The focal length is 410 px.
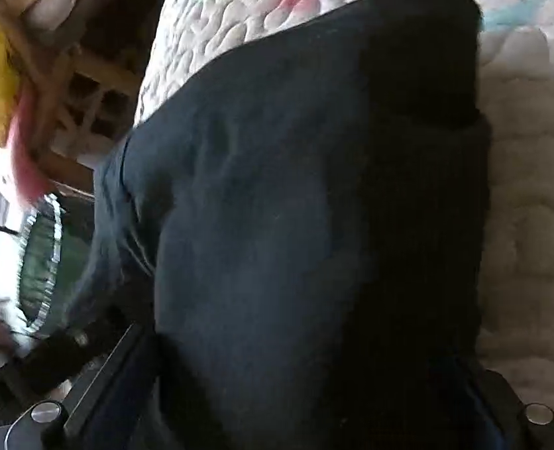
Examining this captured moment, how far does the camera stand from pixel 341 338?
80 mm

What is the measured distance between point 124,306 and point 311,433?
9.8 cm

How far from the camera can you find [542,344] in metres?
0.091

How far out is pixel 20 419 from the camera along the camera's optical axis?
65 millimetres

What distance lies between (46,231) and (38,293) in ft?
0.447

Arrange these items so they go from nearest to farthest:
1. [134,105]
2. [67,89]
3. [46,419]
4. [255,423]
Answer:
[46,419] → [255,423] → [67,89] → [134,105]

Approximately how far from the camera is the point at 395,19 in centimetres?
8.7

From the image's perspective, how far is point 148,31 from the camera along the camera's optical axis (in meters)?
1.141

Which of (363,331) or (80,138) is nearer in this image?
(363,331)

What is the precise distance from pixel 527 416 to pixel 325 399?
44mm

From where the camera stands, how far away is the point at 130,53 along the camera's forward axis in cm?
107.2

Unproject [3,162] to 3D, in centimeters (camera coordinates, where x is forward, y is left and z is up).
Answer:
(77.1, 62.3, 13.9)

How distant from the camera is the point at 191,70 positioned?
0.231m

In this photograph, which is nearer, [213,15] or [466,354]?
[466,354]

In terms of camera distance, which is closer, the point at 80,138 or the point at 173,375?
the point at 173,375

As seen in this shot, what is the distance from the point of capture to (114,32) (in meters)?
1.030

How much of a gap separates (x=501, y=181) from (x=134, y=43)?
123.3cm

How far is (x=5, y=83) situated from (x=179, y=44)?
624 millimetres

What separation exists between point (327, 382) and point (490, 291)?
0.058m

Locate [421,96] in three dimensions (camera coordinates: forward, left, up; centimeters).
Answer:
(8.7, -3.3, 3.0)

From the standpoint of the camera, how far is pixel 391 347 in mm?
82

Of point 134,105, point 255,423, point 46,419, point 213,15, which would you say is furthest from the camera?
point 134,105

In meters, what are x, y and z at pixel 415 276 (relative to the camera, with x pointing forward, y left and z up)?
(0.082, -0.029, -0.011)
